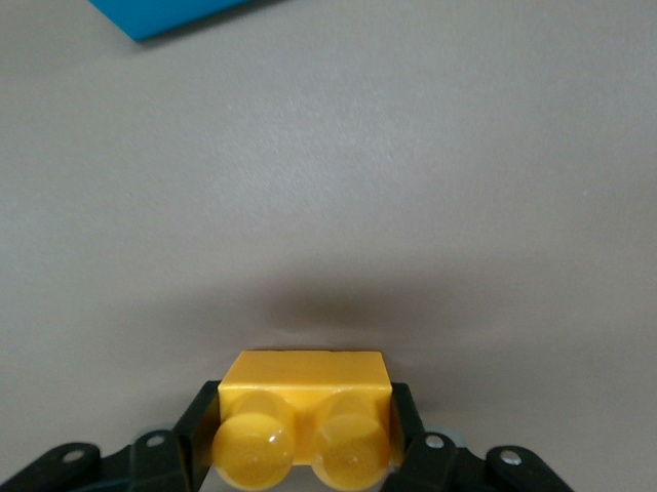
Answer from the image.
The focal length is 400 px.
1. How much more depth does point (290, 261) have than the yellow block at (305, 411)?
0.030 m
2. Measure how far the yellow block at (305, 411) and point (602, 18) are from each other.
0.202 m
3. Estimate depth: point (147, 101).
0.170 m
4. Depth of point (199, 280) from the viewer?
0.175 m
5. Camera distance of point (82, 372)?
0.178 m
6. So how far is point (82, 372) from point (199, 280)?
0.069 m
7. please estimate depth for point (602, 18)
0.168 m
